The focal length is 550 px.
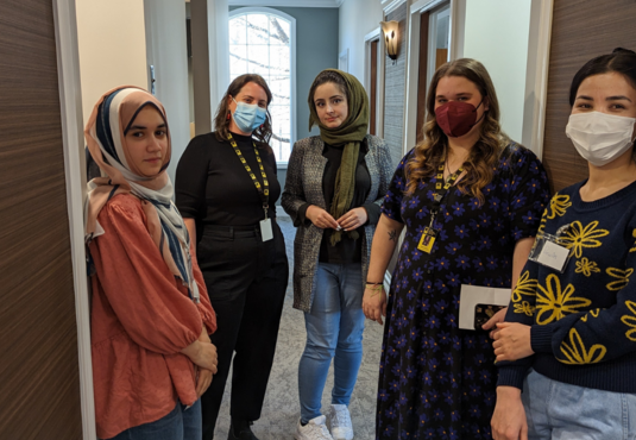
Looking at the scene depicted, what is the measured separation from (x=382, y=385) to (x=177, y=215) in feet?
2.94

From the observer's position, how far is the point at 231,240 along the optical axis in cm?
193

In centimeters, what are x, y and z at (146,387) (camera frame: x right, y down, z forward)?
(-36, 35, 117)

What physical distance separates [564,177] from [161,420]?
1160mm

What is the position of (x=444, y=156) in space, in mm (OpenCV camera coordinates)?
(376, -189, 1645)

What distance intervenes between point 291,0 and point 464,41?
17.7 ft

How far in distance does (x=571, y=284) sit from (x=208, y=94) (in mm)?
3712

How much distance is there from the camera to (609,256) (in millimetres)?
1068

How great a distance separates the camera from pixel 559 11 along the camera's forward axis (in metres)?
1.51

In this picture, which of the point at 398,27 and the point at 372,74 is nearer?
the point at 398,27

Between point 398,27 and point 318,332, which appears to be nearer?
point 318,332

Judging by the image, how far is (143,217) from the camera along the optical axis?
46.2 inches

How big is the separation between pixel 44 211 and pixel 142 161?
0.32 meters

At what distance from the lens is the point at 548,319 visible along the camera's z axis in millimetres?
1192

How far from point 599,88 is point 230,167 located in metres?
1.21

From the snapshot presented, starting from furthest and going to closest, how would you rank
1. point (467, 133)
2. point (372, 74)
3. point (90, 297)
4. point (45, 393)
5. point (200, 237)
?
point (372, 74) → point (200, 237) → point (467, 133) → point (90, 297) → point (45, 393)

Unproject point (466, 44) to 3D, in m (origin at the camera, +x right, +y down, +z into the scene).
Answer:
(0.72, -0.85, 2.69)

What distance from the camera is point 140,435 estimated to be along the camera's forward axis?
119 cm

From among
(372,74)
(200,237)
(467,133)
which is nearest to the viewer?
(467,133)

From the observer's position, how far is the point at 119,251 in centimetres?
112

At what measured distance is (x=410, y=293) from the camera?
5.32 feet

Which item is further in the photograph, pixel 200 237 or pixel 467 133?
pixel 200 237

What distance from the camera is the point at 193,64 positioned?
14.2 ft
